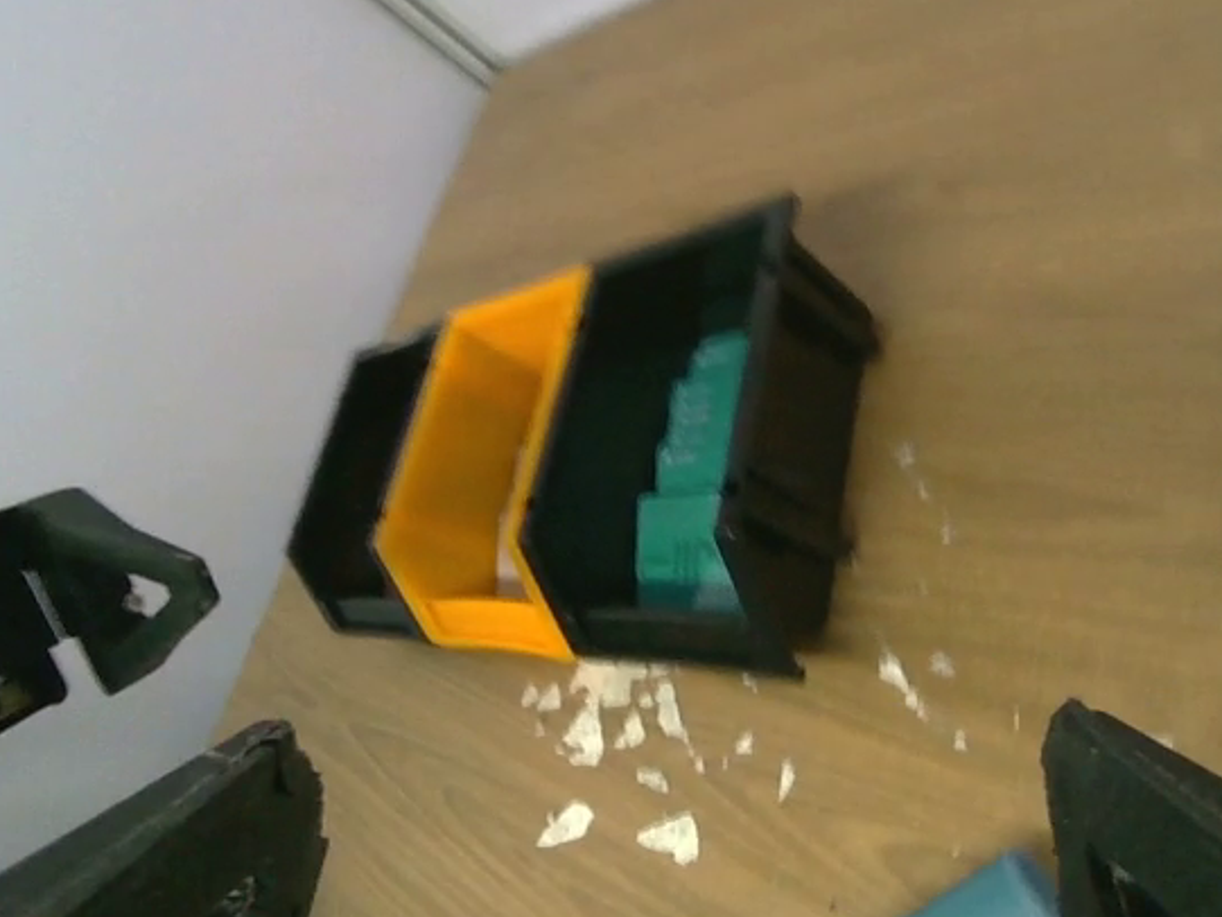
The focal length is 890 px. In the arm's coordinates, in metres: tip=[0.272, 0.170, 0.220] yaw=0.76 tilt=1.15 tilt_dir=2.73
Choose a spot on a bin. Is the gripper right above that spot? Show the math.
Bin: pixel (737, 276)
Going straight down, the gripper lands at: (1211, 891)
Offset right in the image ≈ -0.108 m
Offset up in the image ≈ 0.252 m
Image right, in the arm's axes = (cos(yaw), sin(yaw)) = (cos(0.76), sin(0.76)) = (0.725, 0.689)
Image up, in the arm's axes = (-sin(yaw), cos(yaw)) = (-0.689, 0.725)
Move = offset right × image right + offset up × image up = -0.108 × (0.725, 0.689) + 0.252 × (-0.689, 0.725) = (-0.252, 0.108) m
New position = tip + move = (0.272, 0.170) + (-0.252, 0.108) = (0.020, 0.278) m
Distance to move = √((-0.252)² + 0.108²) = 0.274 m
Lined up (within 0.02 m)? 0.274 ≥ 0.02, so no
